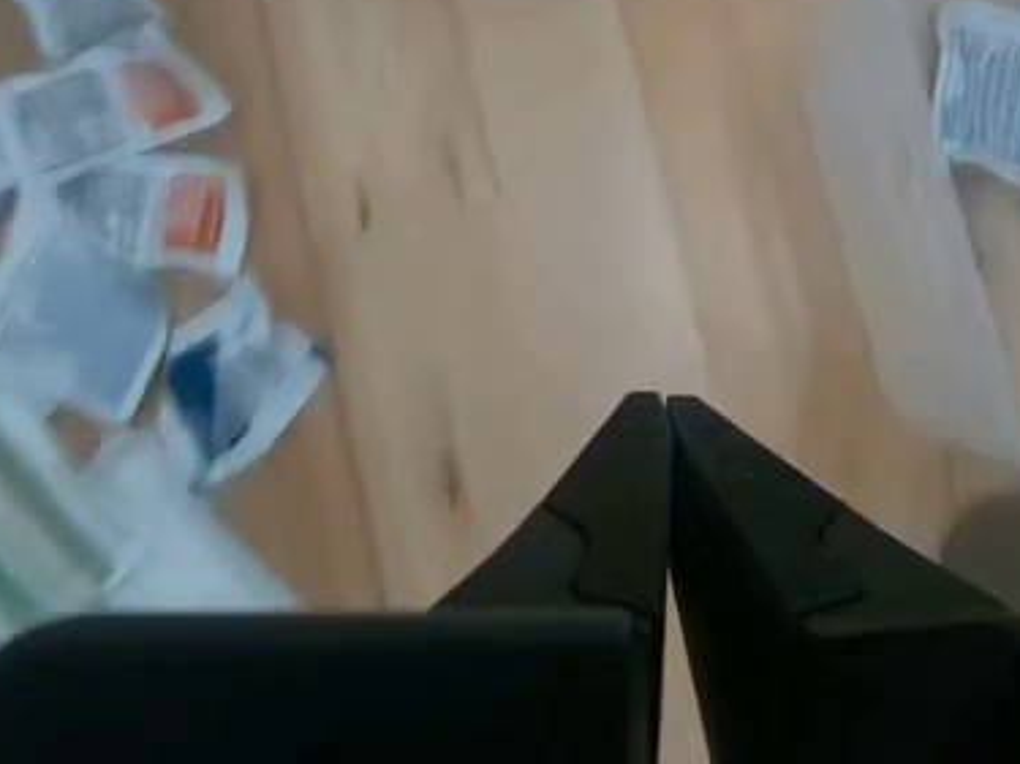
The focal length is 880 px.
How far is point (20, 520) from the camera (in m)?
0.219
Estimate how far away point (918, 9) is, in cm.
25.1
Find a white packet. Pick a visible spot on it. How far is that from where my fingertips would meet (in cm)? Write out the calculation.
Where the fingertips would meet: at (664, 428), depth ≈ 10.9 cm
White packet: at (159, 205), depth ≈ 23.7 cm
Ahead = object depth − fingertip depth = 23.7 − 10.9 = 12.8 cm
Right of the fingertips ≈ -12.4 cm
Down from the fingertips ≈ -3.8 cm
Distance = √(ahead² + right² + down²) = √(12.8² + (-12.4)² + (-3.8)²) = 18.2 cm
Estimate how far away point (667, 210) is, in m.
0.243
